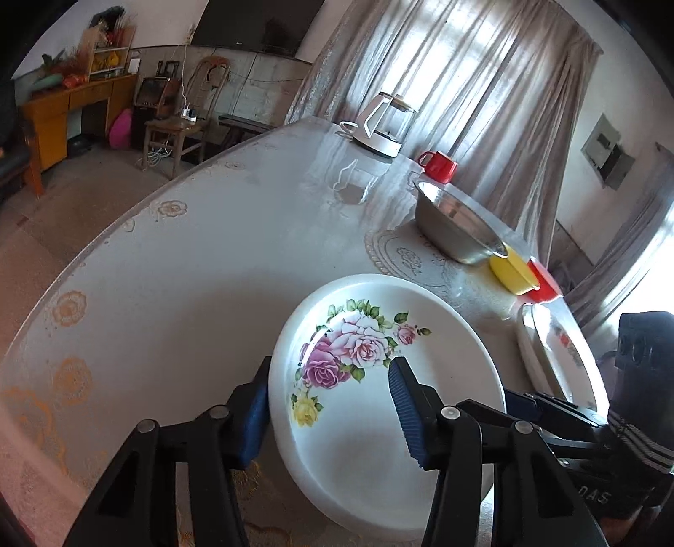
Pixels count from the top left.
[INFO] distance from camera to the red bowl @ (544, 286): 37 cm
[INFO] sensor-to-point at (381, 376) distance: 14 cm
[INFO] the point at (230, 261) depth from viewpoint: 16 cm
[INFO] range the point at (381, 376) to the red bowl @ (544, 286): 44 cm
[INFO] est. distance the point at (343, 310) to the point at (408, 487): 10 cm
[INFO] the point at (408, 487) camera distance: 10 cm
